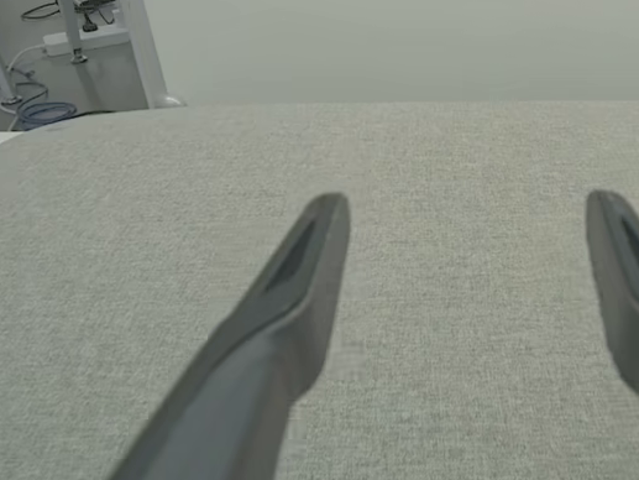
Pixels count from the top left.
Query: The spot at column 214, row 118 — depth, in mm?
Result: 500 millimeters
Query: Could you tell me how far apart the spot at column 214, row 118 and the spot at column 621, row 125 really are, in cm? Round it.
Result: 32 centimeters
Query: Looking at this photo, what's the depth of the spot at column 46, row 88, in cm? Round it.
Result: 157 centimeters
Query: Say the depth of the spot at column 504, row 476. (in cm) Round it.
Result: 22 centimeters
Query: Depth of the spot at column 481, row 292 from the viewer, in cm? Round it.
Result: 29 centimeters
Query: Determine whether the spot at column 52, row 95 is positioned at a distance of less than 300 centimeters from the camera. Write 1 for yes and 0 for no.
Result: 1
